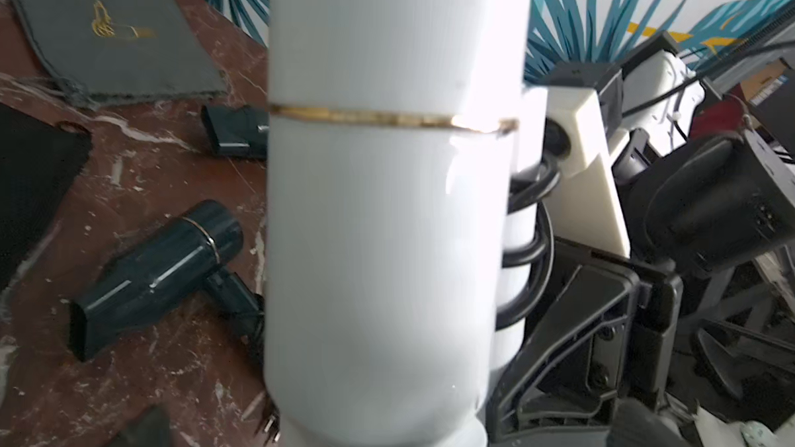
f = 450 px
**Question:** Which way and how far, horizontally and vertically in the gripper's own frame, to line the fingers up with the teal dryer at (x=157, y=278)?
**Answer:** Go 19.8 cm to the left and 16.1 cm down.

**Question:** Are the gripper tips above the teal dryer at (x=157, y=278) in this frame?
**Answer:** No.

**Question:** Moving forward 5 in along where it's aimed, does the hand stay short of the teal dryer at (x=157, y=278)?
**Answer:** yes

